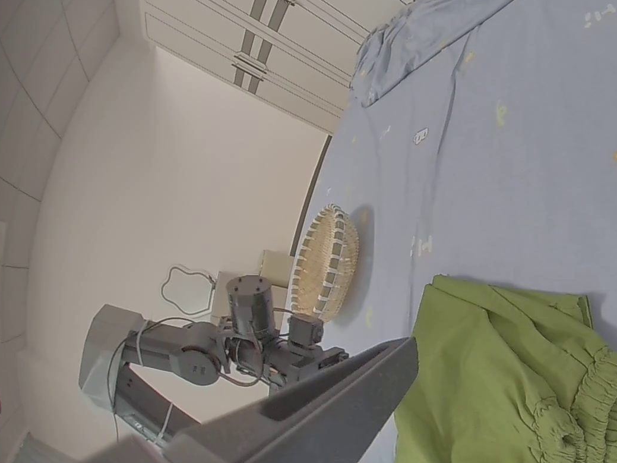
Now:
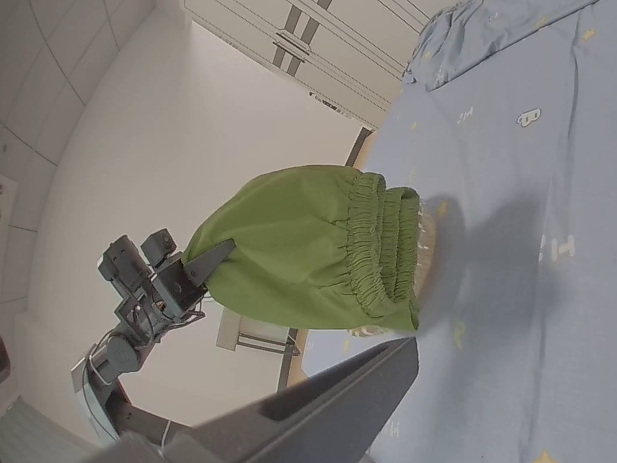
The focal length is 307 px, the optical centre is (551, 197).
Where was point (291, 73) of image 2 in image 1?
[252, 91]
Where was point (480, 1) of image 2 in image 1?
[405, 20]
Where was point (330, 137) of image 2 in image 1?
[296, 144]
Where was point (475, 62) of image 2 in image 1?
[396, 81]
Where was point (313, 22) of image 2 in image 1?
[266, 43]
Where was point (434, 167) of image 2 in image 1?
[361, 180]
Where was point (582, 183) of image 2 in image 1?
[441, 193]
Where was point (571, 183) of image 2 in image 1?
[435, 193]
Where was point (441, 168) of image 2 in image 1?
[365, 181]
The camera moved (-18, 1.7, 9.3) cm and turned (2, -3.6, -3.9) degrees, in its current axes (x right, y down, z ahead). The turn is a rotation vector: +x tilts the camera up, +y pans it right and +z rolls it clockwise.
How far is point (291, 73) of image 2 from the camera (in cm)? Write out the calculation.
In image 1: (252, 91)
Lens distortion: too large to triangulate
Estimated depth ≈ 163.1 cm
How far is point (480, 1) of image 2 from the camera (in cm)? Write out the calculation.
In image 1: (405, 20)
Lens distortion: too large to triangulate
Estimated depth ≈ 87.4 cm
